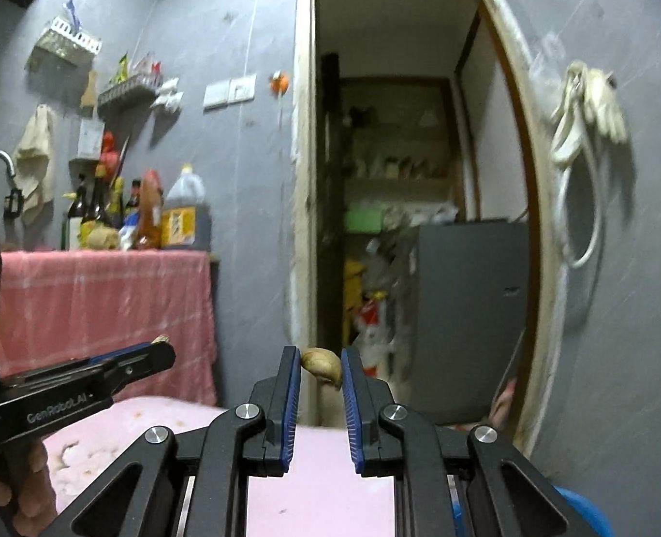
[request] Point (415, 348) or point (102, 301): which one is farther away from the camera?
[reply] Point (415, 348)
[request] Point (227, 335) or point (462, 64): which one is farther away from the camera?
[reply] Point (462, 64)
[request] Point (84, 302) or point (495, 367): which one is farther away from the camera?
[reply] Point (495, 367)
